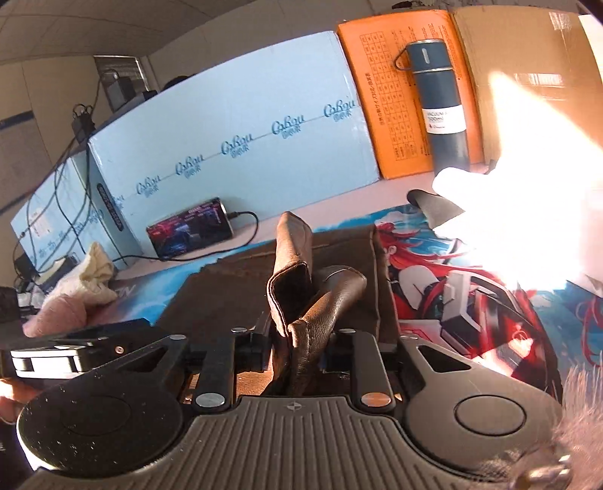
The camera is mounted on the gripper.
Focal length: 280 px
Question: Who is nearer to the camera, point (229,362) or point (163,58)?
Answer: Out of point (229,362) and point (163,58), closest to the camera is point (229,362).

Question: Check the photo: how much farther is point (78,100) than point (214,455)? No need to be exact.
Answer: In this image, point (78,100) is behind point (214,455) by roughly 202 cm.

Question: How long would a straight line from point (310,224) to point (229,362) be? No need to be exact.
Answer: Straight-line distance, point (310,224) to point (229,362): 34 cm.

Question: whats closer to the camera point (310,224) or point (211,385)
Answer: Of point (211,385) and point (310,224), the one nearer the lens is point (211,385).

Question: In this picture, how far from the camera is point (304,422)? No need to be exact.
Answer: Point (304,422) is at a depth of 5 cm.

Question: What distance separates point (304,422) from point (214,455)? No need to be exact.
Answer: The straight-line distance between point (304,422) and point (214,455) is 2 cm.

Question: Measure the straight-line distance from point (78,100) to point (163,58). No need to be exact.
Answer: The distance of point (78,100) from point (163,58) is about 152 cm.

